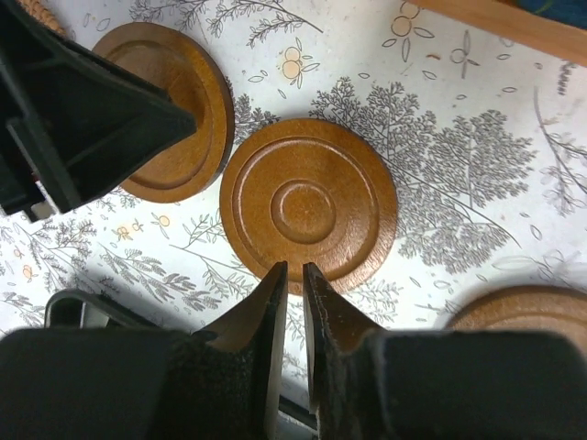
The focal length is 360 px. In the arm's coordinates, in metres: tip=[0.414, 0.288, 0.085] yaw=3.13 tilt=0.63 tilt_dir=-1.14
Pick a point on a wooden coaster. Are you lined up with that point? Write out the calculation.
Wooden coaster: pixel (308, 192)
Where the gripper would land if it went straight down: (331, 221)
Offset right in the picture ≈ -0.015 m
Offset up in the picture ≈ 0.017 m
Picture right, in the arm's axes = (cos(yaw), sin(yaw)) = (cos(3.13), sin(3.13)) = (-1.000, 0.012)
Picture up, in the arm's axes = (-sin(yaw), cos(yaw)) = (-0.012, -1.000)
Move = offset right × picture right + offset up × picture up = -0.015 × (-1.000, 0.012) + 0.017 × (-0.012, -1.000) = (0.015, -0.017) m
Goal = tip + move = (0.414, 0.288) + (0.015, -0.017) = (0.429, 0.271) m
Distance to move = √(0.015² + (-0.017)²) = 0.023 m
Lined up (within 0.02 m)? 0.023 ≥ 0.02, so no
